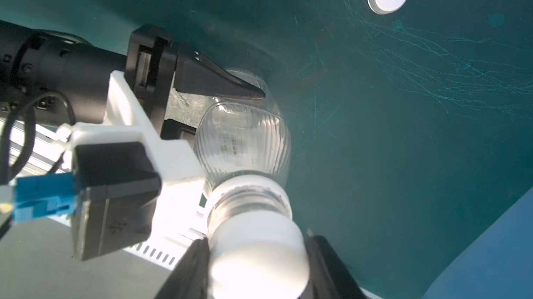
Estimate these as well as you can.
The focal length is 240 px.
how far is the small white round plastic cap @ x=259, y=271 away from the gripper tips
1.1 cm
